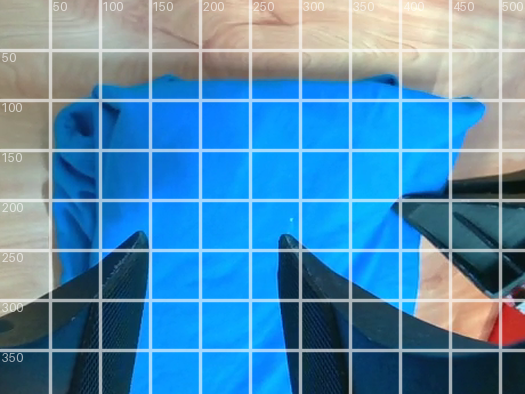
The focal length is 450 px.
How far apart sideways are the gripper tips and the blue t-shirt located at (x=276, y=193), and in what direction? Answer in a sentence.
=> The lateral shift required before the jaws line up with the blue t-shirt located at (x=276, y=193) is 31 mm to the right.
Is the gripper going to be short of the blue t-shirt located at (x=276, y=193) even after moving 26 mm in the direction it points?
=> yes
